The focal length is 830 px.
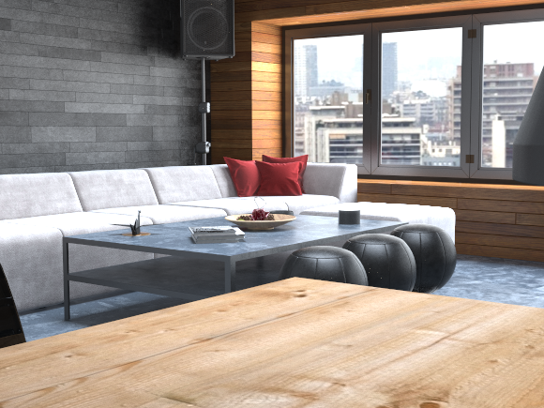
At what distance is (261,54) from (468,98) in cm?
201

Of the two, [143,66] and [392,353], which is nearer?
[392,353]

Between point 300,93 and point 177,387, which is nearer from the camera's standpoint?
point 177,387

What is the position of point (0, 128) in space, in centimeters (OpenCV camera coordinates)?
(-198, -55, 618)

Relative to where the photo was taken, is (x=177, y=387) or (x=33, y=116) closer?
(x=177, y=387)

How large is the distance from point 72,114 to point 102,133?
1.10 feet

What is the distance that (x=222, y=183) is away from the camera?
667cm

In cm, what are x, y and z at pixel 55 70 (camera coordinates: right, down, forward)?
(-167, -103, 653)

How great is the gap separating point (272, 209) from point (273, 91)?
215 centimetres

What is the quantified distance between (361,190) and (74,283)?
301 centimetres

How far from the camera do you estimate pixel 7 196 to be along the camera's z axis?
5.13m

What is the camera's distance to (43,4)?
6412 millimetres

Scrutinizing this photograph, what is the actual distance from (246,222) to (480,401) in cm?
369

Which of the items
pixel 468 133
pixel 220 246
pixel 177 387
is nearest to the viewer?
pixel 177 387

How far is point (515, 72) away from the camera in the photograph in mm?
6567

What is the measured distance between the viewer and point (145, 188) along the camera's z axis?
237 inches

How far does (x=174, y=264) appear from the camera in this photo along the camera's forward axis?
459 centimetres

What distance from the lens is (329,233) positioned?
437 cm

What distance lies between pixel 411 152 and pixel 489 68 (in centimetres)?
99

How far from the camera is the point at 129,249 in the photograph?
398cm

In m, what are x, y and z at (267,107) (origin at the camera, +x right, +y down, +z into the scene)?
(-0.04, -0.91, 7.83)

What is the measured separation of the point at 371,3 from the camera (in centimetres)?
679

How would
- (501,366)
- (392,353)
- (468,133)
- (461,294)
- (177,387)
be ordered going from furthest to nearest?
(468,133) > (461,294) > (392,353) > (501,366) > (177,387)
